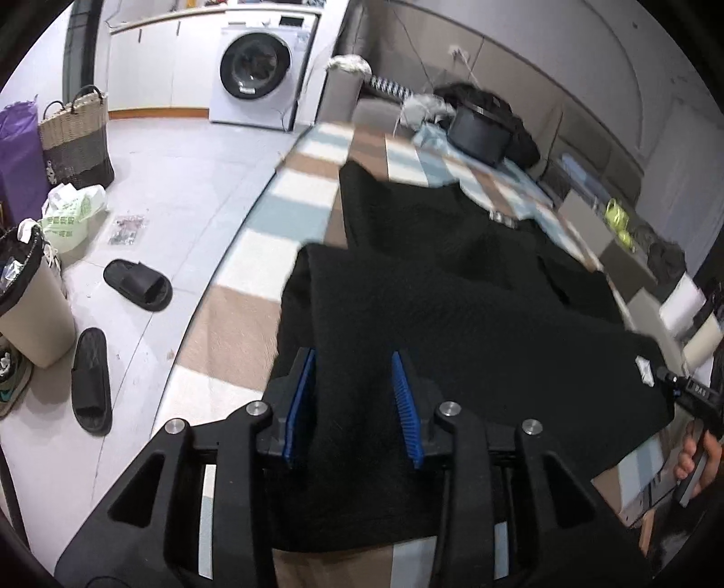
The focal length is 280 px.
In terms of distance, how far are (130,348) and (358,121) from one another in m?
1.768

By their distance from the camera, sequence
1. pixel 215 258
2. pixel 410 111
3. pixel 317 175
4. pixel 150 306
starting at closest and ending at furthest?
pixel 317 175, pixel 150 306, pixel 215 258, pixel 410 111

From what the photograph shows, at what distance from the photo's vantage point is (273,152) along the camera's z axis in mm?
1604

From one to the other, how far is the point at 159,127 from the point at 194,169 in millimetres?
1032

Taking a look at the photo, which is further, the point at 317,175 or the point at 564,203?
the point at 564,203

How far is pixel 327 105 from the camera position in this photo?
1585 mm

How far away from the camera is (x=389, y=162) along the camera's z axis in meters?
0.477

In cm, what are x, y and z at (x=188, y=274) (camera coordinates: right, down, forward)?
(-55.4, -3.3, 82.9)

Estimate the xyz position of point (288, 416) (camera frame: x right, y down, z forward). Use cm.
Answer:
(-1.9, 3.8, 7.3)

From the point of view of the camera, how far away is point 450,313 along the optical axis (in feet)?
0.548

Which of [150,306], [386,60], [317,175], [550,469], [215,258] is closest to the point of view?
[550,469]

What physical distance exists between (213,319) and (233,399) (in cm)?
6.2

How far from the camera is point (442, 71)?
6.357 ft

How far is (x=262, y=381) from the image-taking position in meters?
0.161

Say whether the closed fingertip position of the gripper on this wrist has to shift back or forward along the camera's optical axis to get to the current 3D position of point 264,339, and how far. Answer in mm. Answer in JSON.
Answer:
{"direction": "forward", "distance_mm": 52}

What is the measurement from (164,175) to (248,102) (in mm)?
989

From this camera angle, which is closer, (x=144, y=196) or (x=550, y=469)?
(x=550, y=469)

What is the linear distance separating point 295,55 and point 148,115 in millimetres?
1554

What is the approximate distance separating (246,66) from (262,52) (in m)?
0.171

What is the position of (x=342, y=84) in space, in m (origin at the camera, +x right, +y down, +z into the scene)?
(-0.063, -1.273, 1.441)

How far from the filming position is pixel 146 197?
102.9 centimetres

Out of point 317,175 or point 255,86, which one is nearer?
point 317,175

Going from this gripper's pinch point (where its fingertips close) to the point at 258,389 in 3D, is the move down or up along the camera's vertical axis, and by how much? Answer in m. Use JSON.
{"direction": "down", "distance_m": 0.030}

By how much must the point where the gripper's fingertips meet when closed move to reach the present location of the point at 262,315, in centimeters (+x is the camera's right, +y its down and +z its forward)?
(-6.6, -1.3, 6.5)

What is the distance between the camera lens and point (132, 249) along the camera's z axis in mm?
813

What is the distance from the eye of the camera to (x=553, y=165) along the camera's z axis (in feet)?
7.127

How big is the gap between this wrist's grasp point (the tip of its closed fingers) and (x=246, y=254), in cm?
15.0
